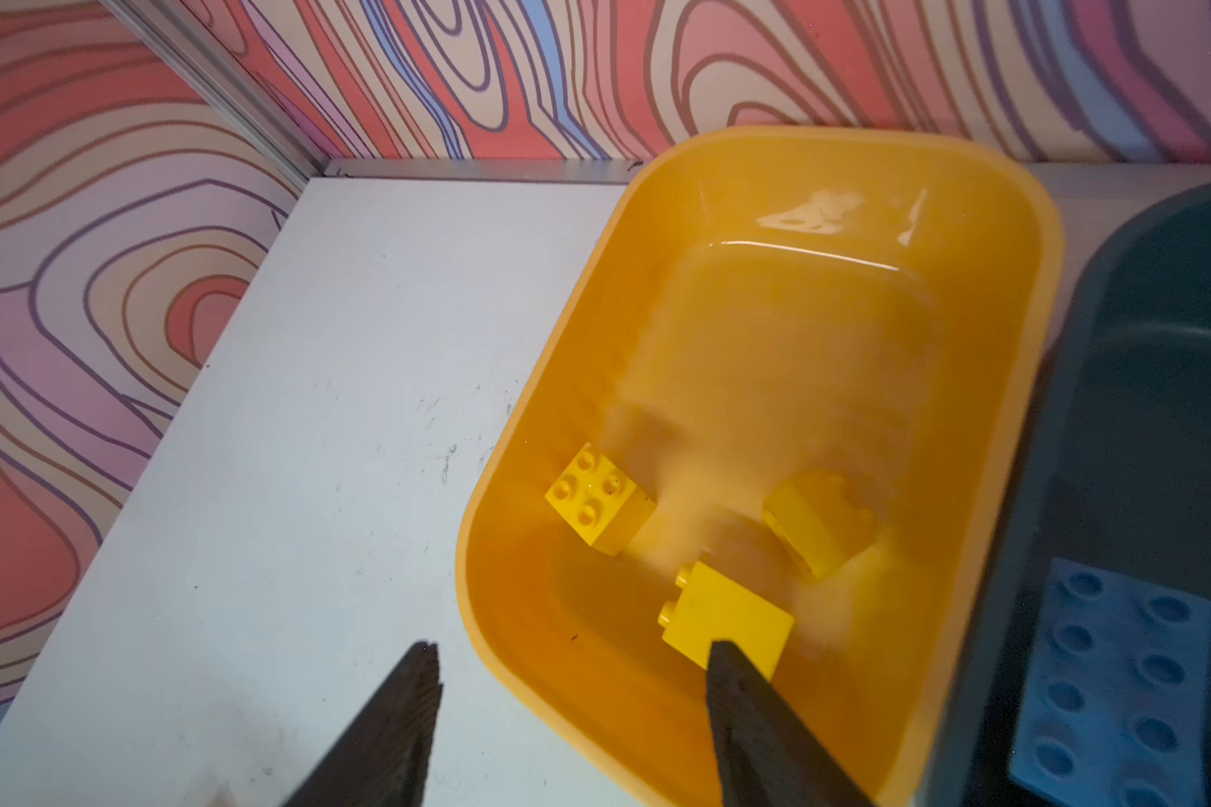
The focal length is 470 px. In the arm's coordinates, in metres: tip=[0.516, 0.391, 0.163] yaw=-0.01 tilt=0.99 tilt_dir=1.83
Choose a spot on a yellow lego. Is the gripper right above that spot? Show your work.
Yellow lego: pixel (715, 612)
Going straight down, the gripper lands at: (678, 660)
Gap right in the picture ≈ 0.021 m
Gap up in the picture ≈ 0.015 m
Picture right, in the arm's axes = (cos(yaw), sin(yaw)) = (cos(-0.01), sin(-0.01)) = (1.000, -0.010)
Picture up, in the arm's axes = (-sin(yaw), cos(yaw)) = (0.010, 1.000)
Move = gap right × picture right + gap up × picture up = 0.021 × (1.000, -0.010) + 0.015 × (0.010, 1.000) = (0.021, 0.015) m
New position = tip + move = (0.516, 0.391) + (0.021, 0.015) = (0.537, 0.406) m
Length of the move = √(0.021² + 0.015²) = 0.026 m
Lined up (within 0.02 m)? 0.026 ≥ 0.02, so no
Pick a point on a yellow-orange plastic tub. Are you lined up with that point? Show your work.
Yellow-orange plastic tub: pixel (805, 319)
Going straight down, the gripper lands at: (678, 660)
Gap right in the picture ≈ 0.082 m
Gap up in the picture ≈ 0.144 m
Picture right, in the arm's axes = (cos(yaw), sin(yaw)) = (cos(-0.01), sin(-0.01)) = (1.000, -0.010)
Picture up, in the arm's axes = (-sin(yaw), cos(yaw)) = (0.010, 1.000)
Move = gap right × picture right + gap up × picture up = 0.082 × (1.000, -0.010) + 0.144 × (0.010, 1.000) = (0.083, 0.143) m
New position = tip + move = (0.516, 0.391) + (0.083, 0.143) = (0.599, 0.534) m
Length of the move = √(0.083² + 0.143²) = 0.165 m
Lined up (within 0.02 m)? 0.165 ≥ 0.02, so no
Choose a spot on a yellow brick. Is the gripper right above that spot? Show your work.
Yellow brick: pixel (824, 530)
Going straight down, the gripper lands at: (678, 660)
Gap right in the picture ≈ 0.065 m
Gap up in the picture ≈ 0.040 m
Picture right, in the arm's axes = (cos(yaw), sin(yaw)) = (cos(-0.01), sin(-0.01)) = (1.000, -0.010)
Picture up, in the arm's axes = (-sin(yaw), cos(yaw)) = (0.010, 1.000)
Move = gap right × picture right + gap up × picture up = 0.065 × (1.000, -0.010) + 0.040 × (0.010, 1.000) = (0.065, 0.039) m
New position = tip + move = (0.516, 0.391) + (0.065, 0.039) = (0.581, 0.430) m
Length of the move = √(0.065² + 0.039²) = 0.076 m
Lined up (within 0.02 m)? 0.076 ≥ 0.02, so no
